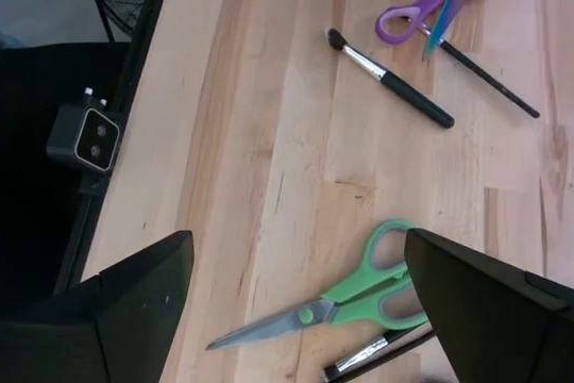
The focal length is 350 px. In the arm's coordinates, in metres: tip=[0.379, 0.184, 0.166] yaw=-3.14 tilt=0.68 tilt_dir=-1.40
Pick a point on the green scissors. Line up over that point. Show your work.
Green scissors: pixel (337, 309)
Where the gripper would land: (319, 279)
Error right in the image ≈ 0.013 m
Error up in the image ≈ -0.022 m
Image right, in the arm's axes = (cos(yaw), sin(yaw)) = (cos(-3.14), sin(-3.14)) = (-1.000, -0.002)
Image up, in the arm's axes = (-sin(yaw), cos(yaw)) = (0.002, -1.000)
Move = error right × image right + error up × image up = 0.013 × (-1.000, -0.002) + (-0.022) × (0.002, -1.000) = (-0.013, 0.022) m
Goal = tip + move = (0.379, 0.184) + (-0.013, 0.022) = (0.366, 0.206) m
Length of the move = √((-0.013)² + 0.022²) = 0.026 m
Lined up already (within 0.02 m)? 0.026 ≥ 0.02, so no
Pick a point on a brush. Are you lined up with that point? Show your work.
Brush: pixel (391, 81)
Where the gripper would land: (319, 279)
Error right in the image ≈ 0.068 m
Error up in the image ≈ 0.166 m
Image right, in the arm's axes = (cos(yaw), sin(yaw)) = (cos(-3.14), sin(-3.14)) = (-1.000, -0.002)
Image up, in the arm's axes = (-sin(yaw), cos(yaw)) = (0.002, -1.000)
Move = error right × image right + error up × image up = 0.068 × (-1.000, -0.002) + 0.166 × (0.002, -1.000) = (-0.068, -0.166) m
Goal = tip + move = (0.379, 0.184) + (-0.068, -0.166) = (0.311, 0.018) m
Length of the move = √((-0.068)² + (-0.166)²) = 0.179 m
Lined up (within 0.02 m)? 0.179 ≥ 0.02, so no
